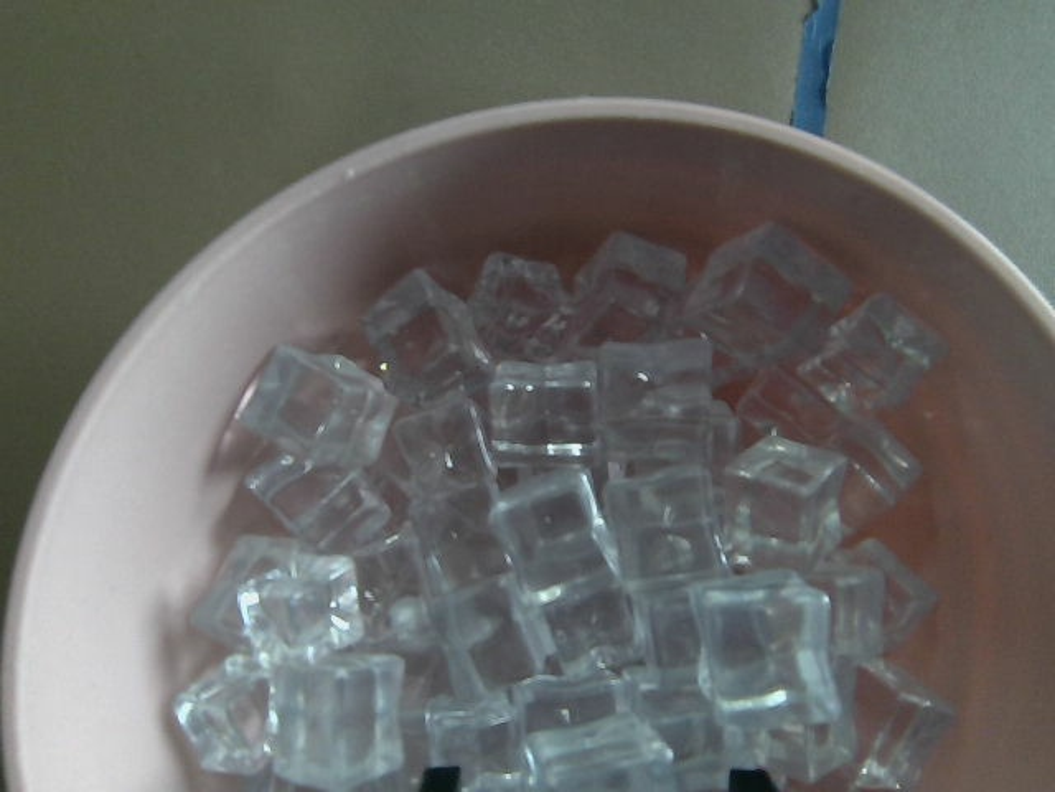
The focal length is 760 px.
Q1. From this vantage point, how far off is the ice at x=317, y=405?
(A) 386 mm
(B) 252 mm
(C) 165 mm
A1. C

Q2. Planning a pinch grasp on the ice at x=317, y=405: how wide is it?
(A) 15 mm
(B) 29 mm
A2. B

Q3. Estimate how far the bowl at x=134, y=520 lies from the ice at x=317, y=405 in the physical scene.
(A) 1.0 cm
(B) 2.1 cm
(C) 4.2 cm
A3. C

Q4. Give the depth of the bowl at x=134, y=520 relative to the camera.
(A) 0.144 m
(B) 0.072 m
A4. A

